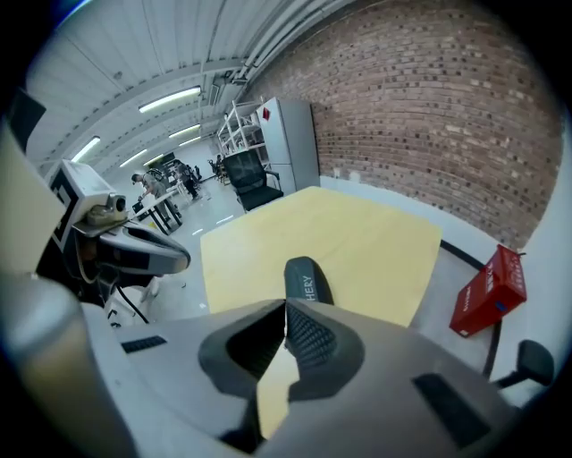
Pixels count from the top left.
Does the camera see the spot at pixel <203, 117> from a shorter distance than the spot at pixel <254, 173>? True or false?
False.

From the viewpoint of this shot, is the spot at pixel <353, 246> under 0.7 metres away? True or false?
True.

Between the spot at pixel <298, 165> and the spot at pixel <196, 264>, which is nearer the lens?
The spot at pixel <196, 264>.

